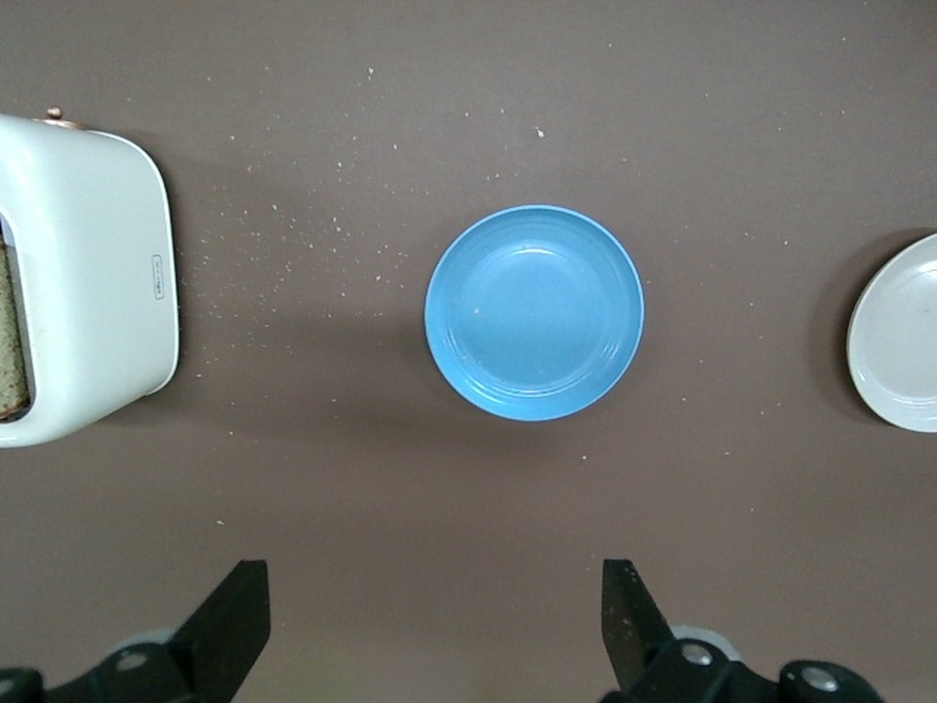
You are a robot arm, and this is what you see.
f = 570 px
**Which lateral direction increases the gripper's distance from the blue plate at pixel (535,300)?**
Left.

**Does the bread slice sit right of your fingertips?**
Nope.

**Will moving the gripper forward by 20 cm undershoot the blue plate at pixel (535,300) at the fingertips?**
Yep.

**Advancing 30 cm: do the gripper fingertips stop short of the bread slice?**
Nope.

